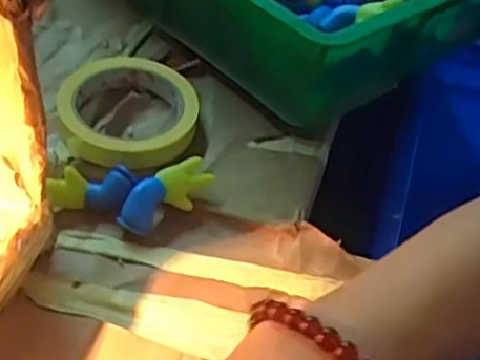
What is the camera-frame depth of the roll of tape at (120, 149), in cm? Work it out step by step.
Opposite edges: (56, 112), (199, 112)
Physical span across the line of sight ≈ 10.4 cm
Span in the image = 199 - 56 = 143 px
Focal length ≈ 700 px
Depth = focal length * physical span / span in the image = 700 * 10.4 / 143 = 50.9 cm
